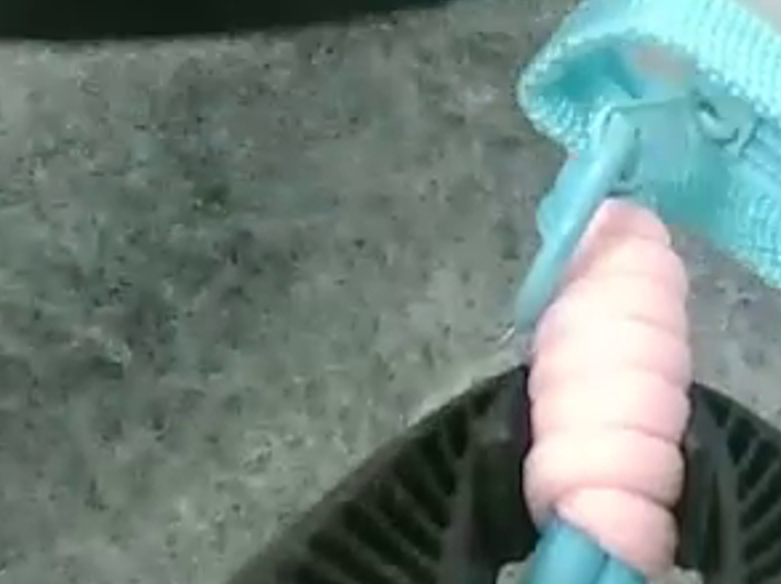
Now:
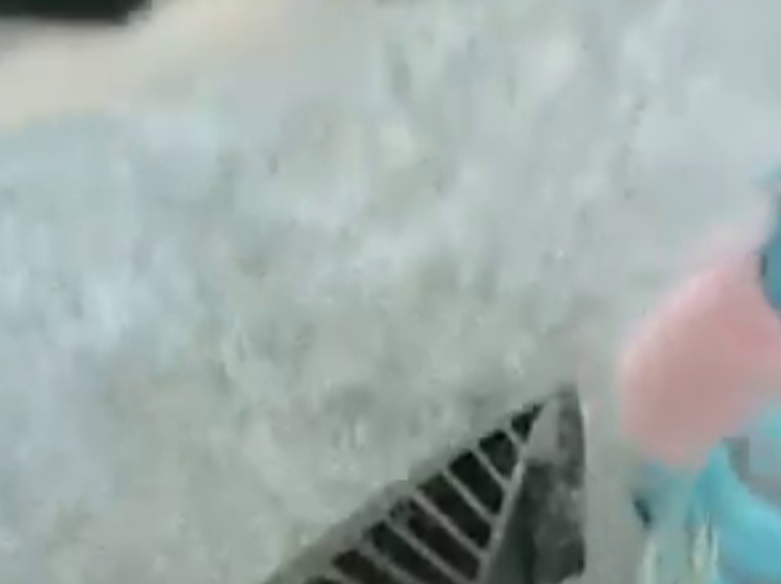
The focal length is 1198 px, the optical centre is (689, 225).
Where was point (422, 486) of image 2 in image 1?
on the gripper
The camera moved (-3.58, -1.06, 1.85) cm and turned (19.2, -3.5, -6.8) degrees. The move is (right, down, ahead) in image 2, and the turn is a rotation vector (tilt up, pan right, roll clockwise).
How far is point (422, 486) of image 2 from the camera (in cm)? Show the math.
Match in image 1: it moves with the camera, so can't triangulate
Depth by eye: about 10.9 cm
